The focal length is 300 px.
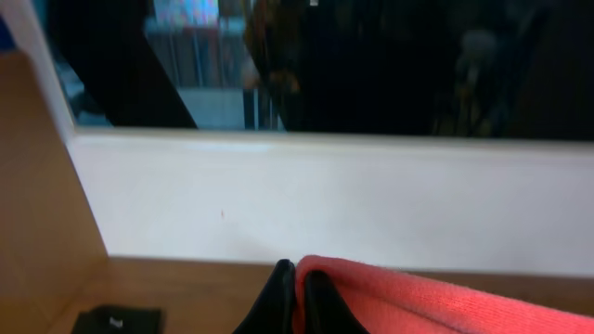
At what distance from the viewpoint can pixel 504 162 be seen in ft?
2.245

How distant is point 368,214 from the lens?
2.525ft

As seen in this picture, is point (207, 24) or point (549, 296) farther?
point (549, 296)

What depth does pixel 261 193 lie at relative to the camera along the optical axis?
2.458 ft

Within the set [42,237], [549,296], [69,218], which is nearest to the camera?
[42,237]

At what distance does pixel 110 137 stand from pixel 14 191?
0.202m

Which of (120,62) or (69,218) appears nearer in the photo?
(120,62)

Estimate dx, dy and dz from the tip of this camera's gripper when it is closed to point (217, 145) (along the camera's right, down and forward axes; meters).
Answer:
(-0.186, -0.084, 0.597)

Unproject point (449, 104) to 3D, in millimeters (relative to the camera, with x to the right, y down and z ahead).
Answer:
(344, -144, 687)

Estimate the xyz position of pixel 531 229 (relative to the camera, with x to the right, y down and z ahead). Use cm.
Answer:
(60.1, 16.2, 77.3)

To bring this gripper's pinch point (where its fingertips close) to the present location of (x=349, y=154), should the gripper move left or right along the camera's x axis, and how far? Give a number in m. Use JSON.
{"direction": "right", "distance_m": 0.115}

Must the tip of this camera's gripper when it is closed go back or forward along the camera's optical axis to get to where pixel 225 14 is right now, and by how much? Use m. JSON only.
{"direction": "forward", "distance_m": 0.515}

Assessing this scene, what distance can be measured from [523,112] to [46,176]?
108.3 cm

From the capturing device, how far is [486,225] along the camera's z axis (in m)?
0.774

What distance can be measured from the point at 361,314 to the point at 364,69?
0.630 m

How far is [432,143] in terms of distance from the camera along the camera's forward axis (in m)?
0.705

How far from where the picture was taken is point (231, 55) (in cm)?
64.8

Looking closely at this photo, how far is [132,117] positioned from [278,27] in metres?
0.411

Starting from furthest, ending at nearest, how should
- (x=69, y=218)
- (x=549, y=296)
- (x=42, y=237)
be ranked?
(x=549, y=296), (x=69, y=218), (x=42, y=237)

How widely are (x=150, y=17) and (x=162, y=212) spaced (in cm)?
46.6

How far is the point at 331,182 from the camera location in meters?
0.727

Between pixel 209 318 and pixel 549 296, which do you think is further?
pixel 549 296

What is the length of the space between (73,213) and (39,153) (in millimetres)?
175

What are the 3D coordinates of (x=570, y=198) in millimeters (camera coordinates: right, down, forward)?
(657, 75, 724)

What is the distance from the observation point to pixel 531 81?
2.154 feet

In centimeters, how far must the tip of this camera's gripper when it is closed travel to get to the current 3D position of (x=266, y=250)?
77.6

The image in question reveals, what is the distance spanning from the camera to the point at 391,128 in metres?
0.719
